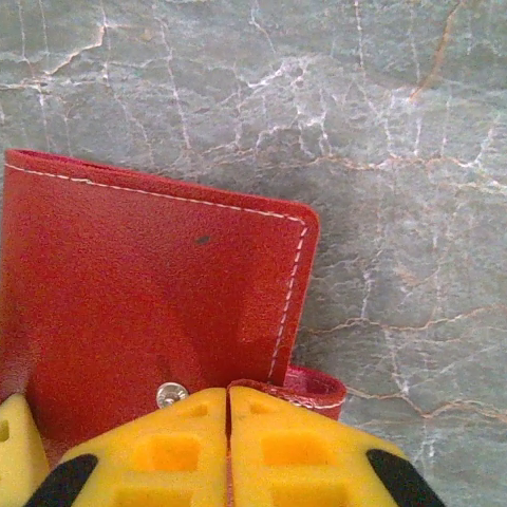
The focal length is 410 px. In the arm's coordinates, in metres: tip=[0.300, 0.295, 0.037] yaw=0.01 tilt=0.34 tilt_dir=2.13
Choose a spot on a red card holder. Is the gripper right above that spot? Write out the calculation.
Red card holder: pixel (144, 280)
Where the gripper would land: (241, 368)
Error right in the picture ≈ -0.020 m
Error up in the picture ≈ 0.028 m
Picture right, in the arm's axes = (cos(yaw), sin(yaw)) = (cos(0.01), sin(0.01)) = (1.000, 0.010)
Picture up, in the arm's axes = (-sin(yaw), cos(yaw)) = (-0.010, 1.000)
Move = error right × picture right + error up × picture up = -0.020 × (1.000, 0.010) + 0.028 × (-0.010, 1.000) = (-0.020, 0.028) m
Target = tip + move = (0.300, 0.295) + (-0.020, 0.028) = (0.280, 0.323) m
Distance to move = √((-0.020)² + 0.028²) = 0.034 m
Lined up (within 0.02 m)? 0.034 ≥ 0.02, so no
